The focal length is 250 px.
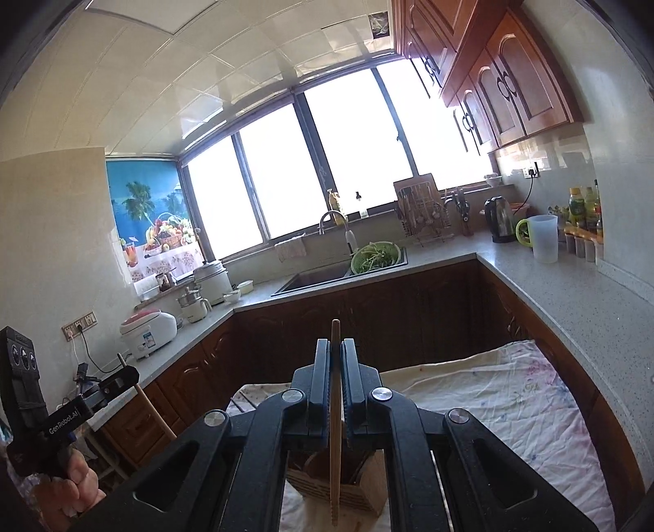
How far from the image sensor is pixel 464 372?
0.463 m

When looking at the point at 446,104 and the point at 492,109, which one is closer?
the point at 492,109

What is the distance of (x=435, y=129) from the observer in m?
1.527

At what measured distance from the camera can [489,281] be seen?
0.943 metres

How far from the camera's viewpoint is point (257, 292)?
171.9 centimetres

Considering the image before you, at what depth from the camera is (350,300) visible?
1.304 meters

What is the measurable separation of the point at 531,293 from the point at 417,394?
1.474 ft

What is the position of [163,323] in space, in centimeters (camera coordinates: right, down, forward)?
(-92.8, 23.6, 114.6)

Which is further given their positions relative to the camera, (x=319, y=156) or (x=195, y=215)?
(x=195, y=215)

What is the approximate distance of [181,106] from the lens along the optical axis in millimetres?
1241

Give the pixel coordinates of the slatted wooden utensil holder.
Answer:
(352, 493)

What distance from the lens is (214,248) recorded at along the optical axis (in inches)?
90.77

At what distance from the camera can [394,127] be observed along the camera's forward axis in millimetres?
1609

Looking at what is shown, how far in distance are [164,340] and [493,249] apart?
177.3cm

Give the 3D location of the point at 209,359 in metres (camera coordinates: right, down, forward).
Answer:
(-0.679, 0.435, 1.232)

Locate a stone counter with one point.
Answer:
[572,295]

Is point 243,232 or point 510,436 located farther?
point 243,232

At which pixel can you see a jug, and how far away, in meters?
[544, 237], 0.647 meters

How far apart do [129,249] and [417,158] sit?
227.7 cm

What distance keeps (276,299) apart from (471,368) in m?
1.131
